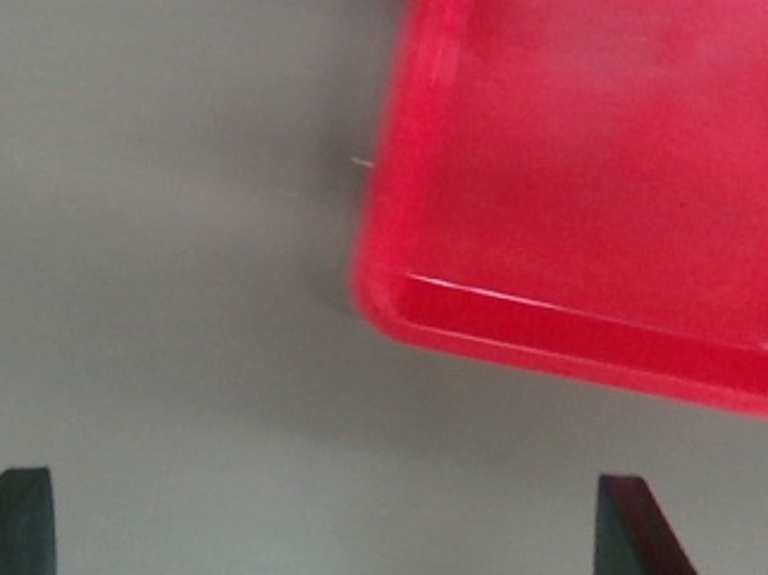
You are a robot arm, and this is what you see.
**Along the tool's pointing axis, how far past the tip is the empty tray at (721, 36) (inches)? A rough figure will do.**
11

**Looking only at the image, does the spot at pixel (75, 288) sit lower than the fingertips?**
no

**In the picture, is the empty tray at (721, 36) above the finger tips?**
yes

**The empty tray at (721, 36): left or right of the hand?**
right

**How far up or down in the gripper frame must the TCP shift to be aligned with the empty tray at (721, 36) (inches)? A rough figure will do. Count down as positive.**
-3

